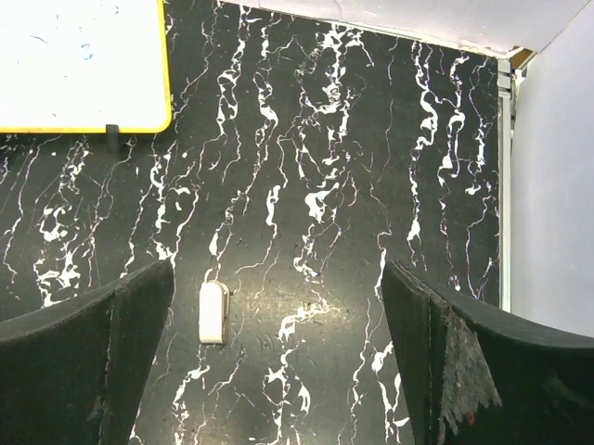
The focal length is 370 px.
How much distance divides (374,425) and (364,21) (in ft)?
1.777

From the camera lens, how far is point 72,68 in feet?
1.320

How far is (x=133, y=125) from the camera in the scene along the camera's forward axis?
0.423m

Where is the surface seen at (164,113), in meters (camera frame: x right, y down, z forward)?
(-0.156, -0.131, 0.425)

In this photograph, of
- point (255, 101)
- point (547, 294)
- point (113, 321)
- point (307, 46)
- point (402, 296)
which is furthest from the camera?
point (307, 46)

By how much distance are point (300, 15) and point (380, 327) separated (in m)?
0.456

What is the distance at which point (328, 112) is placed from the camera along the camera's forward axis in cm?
49.0

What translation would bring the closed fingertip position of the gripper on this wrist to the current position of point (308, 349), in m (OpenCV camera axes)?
(0.020, 0.118, 0.248)

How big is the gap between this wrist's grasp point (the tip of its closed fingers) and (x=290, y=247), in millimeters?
281

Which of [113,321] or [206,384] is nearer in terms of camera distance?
[113,321]

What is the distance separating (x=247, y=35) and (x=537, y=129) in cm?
42.3

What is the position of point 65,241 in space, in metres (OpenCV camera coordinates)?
(-0.262, 0.018, 0.408)

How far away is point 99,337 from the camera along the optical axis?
0.297 feet

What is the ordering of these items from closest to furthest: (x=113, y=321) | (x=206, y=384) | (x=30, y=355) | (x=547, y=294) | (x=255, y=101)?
(x=30, y=355), (x=113, y=321), (x=206, y=384), (x=547, y=294), (x=255, y=101)

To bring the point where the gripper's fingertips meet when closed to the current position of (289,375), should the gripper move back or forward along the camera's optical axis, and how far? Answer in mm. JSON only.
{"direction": "forward", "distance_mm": 238}

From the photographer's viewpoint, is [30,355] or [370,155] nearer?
[30,355]

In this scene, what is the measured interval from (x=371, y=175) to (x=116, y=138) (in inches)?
12.19

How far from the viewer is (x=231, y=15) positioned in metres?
0.525

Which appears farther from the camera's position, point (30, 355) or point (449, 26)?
point (449, 26)

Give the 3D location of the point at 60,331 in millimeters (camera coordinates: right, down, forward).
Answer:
(-50, 22, 76)

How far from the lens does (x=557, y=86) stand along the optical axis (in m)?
0.474

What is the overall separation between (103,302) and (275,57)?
1.600ft

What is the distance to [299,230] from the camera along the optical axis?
0.437 m

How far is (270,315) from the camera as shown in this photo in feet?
1.326

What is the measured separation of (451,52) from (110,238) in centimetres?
53.7

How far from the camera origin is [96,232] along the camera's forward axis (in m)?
0.414

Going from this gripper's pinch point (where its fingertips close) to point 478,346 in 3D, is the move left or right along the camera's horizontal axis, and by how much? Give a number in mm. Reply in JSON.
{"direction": "right", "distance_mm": 46}
